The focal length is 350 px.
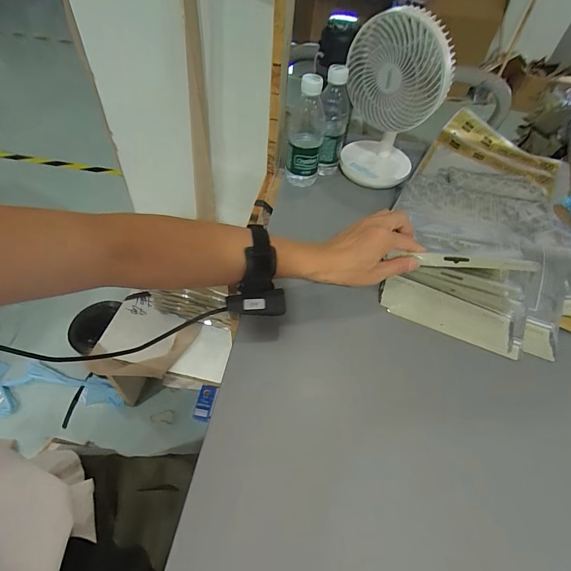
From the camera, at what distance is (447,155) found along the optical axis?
691mm

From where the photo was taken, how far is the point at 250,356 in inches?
16.35

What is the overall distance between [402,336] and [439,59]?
0.389m

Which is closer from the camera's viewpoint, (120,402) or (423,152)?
(423,152)

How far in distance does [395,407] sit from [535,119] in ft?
3.945

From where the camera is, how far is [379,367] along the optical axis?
432 millimetres

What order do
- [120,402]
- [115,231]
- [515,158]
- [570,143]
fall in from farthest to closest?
[120,402] → [570,143] → [515,158] → [115,231]

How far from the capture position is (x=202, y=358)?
81.2 cm

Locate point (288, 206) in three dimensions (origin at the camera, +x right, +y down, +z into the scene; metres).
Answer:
(0.005, -0.149, 0.656)

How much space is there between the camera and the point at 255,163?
2.204ft

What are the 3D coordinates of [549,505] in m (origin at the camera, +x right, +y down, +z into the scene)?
(0.282, 0.235, 0.369)

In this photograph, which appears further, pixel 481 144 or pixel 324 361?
pixel 481 144

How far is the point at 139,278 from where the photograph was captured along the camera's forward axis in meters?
0.342

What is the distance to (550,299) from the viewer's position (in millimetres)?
478

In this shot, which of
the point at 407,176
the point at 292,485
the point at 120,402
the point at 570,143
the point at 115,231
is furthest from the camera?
the point at 120,402

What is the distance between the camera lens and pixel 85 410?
1015 mm

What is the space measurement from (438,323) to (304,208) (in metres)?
0.325

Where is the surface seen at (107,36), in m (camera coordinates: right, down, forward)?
(-0.351, -0.492, 0.682)

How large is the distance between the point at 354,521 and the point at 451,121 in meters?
0.736

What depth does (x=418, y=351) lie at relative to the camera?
1.461 ft

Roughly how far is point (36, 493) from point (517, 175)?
0.883 metres

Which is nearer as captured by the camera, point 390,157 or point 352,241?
point 352,241

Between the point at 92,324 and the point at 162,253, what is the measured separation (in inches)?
31.59
